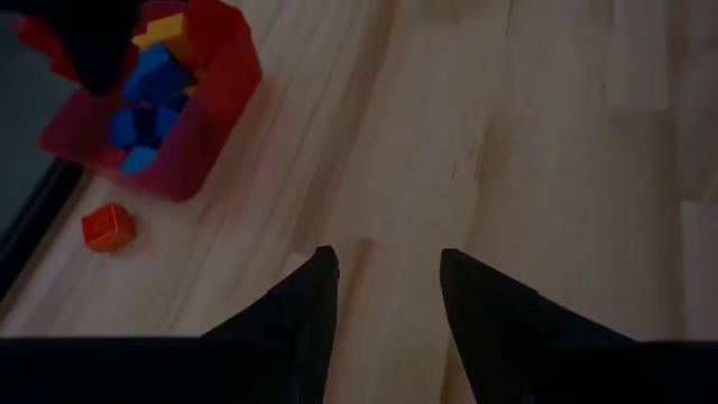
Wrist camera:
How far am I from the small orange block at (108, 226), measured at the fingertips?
approximately 0.311 metres
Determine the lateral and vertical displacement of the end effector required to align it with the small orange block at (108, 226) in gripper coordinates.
left 0.233 metres, down 0.070 metres
